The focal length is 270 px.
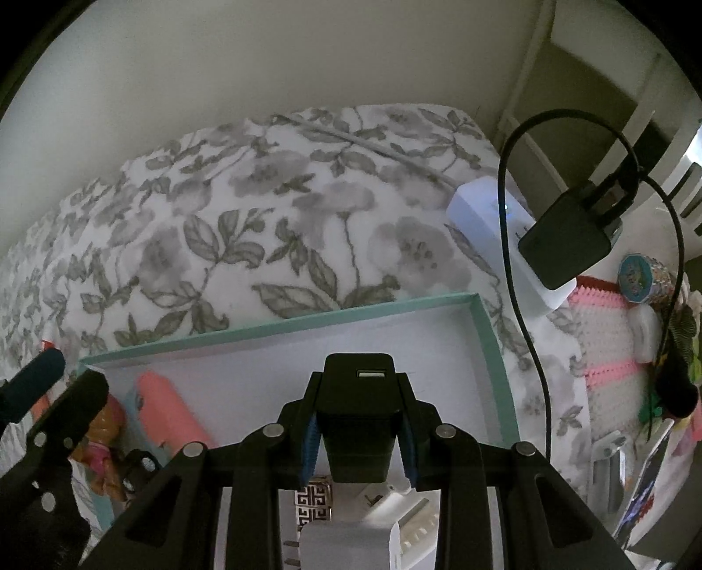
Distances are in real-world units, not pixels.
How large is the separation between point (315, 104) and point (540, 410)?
1.381 ft

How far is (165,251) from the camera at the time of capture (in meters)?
0.18

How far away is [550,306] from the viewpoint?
5.84 inches

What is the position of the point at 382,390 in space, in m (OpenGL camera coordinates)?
(0.010, -0.031, -0.099)

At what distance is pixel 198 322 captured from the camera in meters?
0.16

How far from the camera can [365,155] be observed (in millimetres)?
222

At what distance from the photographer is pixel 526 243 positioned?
147mm

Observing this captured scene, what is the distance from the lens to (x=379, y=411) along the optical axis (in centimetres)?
8.9

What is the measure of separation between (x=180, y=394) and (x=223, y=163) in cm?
21.8

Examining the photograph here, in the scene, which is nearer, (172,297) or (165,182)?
(172,297)

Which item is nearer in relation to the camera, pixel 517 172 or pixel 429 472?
pixel 429 472

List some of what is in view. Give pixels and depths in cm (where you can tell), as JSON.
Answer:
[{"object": "white power block", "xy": [492, 215], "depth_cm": 16.8}, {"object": "patterned square", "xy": [314, 500], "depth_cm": 11.3}, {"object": "pink-and-blue case", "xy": [167, 408], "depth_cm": 12.5}, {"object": "black adapter", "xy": [566, 246], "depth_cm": 11.7}, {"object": "teal-rimmed white tray", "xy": [307, 320], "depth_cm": 13.8}, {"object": "white charger", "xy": [351, 544]}]

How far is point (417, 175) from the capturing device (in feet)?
0.71

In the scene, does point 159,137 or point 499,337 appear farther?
point 159,137

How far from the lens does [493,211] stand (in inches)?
6.66

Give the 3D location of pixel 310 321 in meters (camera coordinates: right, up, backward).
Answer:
(-0.023, -0.007, -0.139)

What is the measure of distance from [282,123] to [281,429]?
0.30 meters

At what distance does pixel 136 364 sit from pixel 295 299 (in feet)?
0.43
